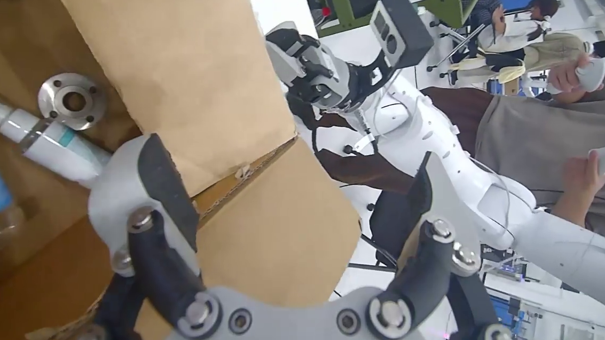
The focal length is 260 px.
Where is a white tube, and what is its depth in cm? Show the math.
Location: (45, 135)
Edge pixels: (27, 158), (47, 120)
Size in pixels = sqrt((47 - 27)^2 + (158 - 120)^2) = 43 px
Actual size: about 3.5 cm
Distance = focal length * actual size / size in pixels = 260 * 3.5 / 43 = 21.2 cm
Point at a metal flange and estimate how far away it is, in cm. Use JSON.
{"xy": [73, 101], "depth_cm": 23.8}
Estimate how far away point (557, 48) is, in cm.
257.7
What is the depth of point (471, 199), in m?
0.435
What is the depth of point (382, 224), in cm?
128.9
